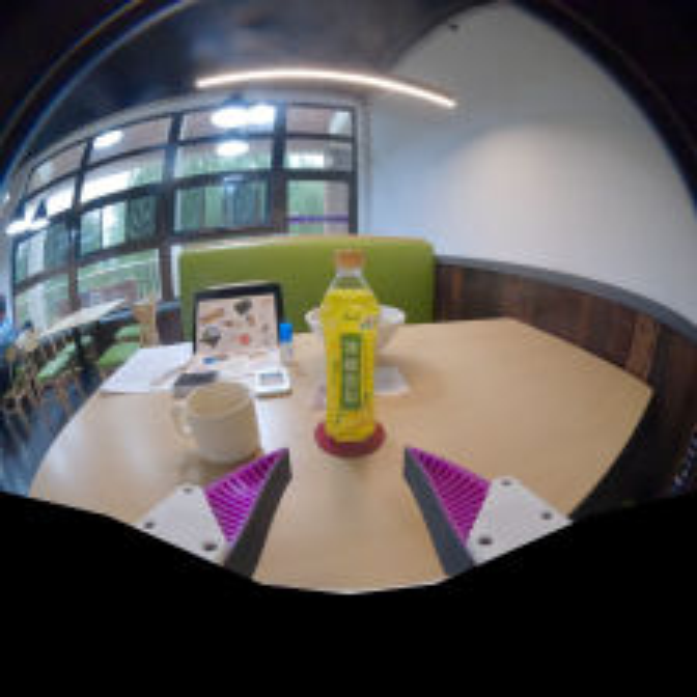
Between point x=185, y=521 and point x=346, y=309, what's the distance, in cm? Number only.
25.6
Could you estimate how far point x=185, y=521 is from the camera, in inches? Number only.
2.4
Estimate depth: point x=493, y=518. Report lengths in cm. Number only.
6.7
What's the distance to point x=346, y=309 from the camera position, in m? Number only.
0.293
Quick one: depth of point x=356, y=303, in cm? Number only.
29.3
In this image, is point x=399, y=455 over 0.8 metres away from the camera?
Nope
